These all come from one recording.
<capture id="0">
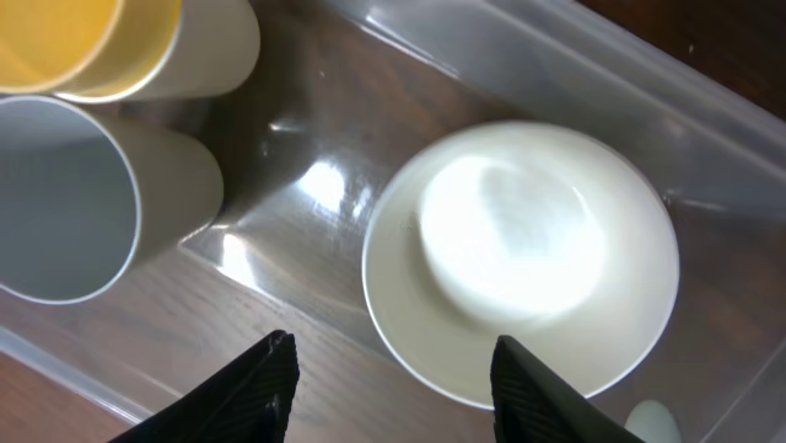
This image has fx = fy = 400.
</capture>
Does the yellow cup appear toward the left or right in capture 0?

Left

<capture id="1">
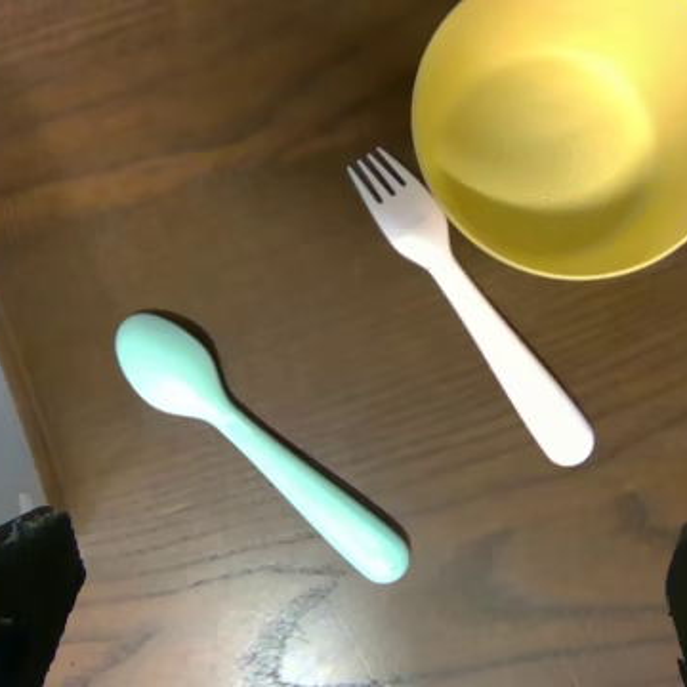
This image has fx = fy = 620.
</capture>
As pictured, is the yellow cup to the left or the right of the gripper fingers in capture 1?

Right

